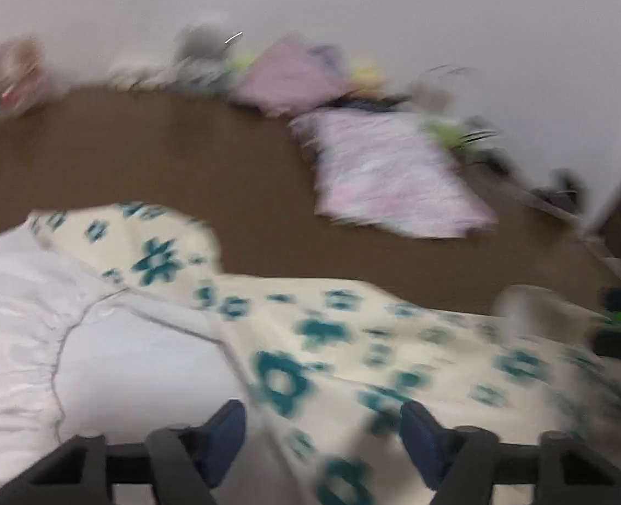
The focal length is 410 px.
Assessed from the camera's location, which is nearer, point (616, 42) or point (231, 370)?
point (231, 370)

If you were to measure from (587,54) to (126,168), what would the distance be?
3.408ft

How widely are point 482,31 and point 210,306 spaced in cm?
80.4

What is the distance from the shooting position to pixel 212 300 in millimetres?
221

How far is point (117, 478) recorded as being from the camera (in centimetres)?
7.3

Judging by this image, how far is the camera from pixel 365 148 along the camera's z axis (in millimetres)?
426

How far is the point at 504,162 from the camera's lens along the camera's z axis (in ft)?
2.15

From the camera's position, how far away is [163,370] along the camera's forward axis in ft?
0.62

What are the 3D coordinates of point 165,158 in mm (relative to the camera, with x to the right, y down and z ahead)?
(-148, -100, 394)

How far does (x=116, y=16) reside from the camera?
543 mm

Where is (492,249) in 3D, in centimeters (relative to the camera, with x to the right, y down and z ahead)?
(19.2, -0.8, 40.2)

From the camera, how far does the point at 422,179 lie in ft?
1.37

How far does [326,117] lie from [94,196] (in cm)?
26.9

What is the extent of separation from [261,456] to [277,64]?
1.826 ft

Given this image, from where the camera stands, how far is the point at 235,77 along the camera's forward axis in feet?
2.04

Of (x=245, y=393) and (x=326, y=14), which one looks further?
(x=326, y=14)

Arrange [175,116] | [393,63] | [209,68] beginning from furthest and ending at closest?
[393,63], [209,68], [175,116]

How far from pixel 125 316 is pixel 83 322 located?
25mm

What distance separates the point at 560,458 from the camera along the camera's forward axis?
6.9 centimetres

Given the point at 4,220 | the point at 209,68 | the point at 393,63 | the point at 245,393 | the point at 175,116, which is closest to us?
the point at 245,393

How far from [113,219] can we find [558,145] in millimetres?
1078

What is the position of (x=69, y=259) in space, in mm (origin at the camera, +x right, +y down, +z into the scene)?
(-150, 0, 222)

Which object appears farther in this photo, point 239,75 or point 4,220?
point 239,75
